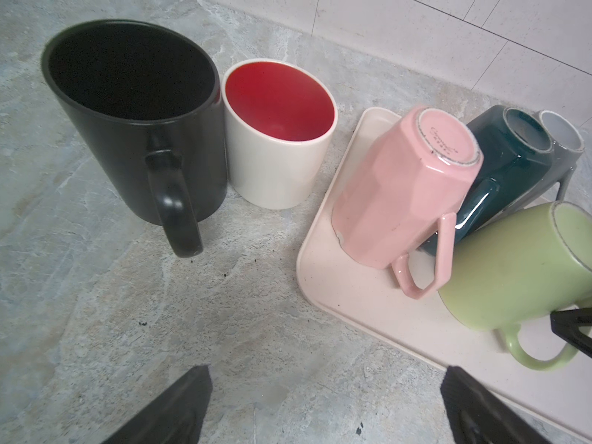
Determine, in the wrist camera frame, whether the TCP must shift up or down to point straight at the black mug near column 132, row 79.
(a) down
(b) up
(b)
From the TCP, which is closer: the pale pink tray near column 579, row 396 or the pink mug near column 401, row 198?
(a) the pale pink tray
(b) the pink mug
(b)
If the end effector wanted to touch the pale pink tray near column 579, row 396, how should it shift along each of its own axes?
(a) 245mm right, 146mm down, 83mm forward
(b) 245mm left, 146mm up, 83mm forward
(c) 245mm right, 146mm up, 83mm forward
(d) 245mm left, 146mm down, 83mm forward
(a)
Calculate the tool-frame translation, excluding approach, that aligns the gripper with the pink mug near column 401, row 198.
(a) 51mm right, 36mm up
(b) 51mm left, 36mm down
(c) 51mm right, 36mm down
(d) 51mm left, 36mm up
(a)
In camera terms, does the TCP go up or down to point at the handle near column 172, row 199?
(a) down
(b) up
(b)
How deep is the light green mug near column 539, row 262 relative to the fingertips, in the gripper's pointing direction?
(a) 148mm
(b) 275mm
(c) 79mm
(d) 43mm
(c)
